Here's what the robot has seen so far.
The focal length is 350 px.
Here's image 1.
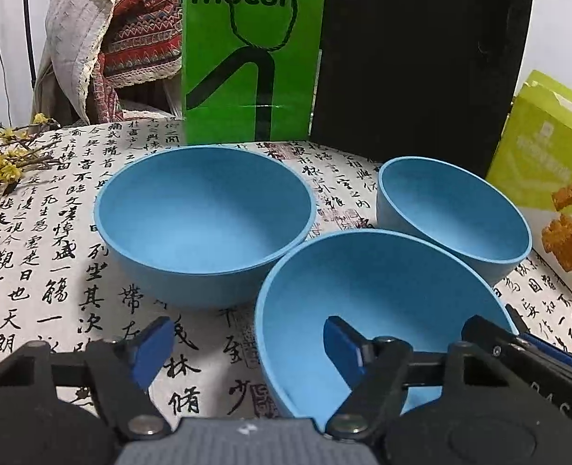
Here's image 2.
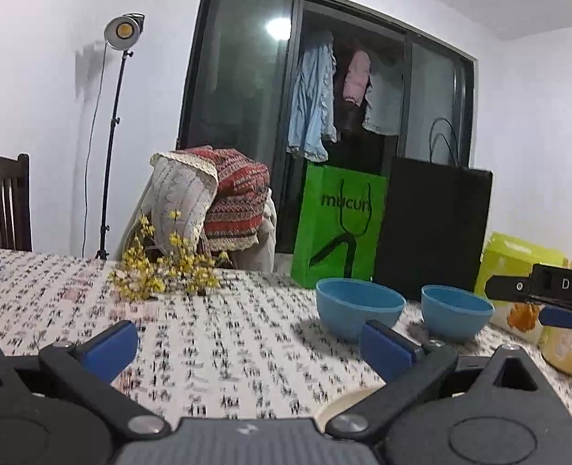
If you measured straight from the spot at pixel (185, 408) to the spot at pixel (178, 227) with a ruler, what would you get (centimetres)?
Around 89.0 cm, point to point.
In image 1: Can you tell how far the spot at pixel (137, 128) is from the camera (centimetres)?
Depth: 48.6 cm.
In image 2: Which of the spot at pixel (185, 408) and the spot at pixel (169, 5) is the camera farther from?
The spot at pixel (169, 5), by depth.
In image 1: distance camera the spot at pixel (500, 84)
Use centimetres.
The camera is 35.2 cm from the spot at pixel (500, 84).
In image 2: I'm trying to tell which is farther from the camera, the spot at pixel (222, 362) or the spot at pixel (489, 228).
That would be the spot at pixel (489, 228).
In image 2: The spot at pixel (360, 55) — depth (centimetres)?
Close to 283.2 cm.
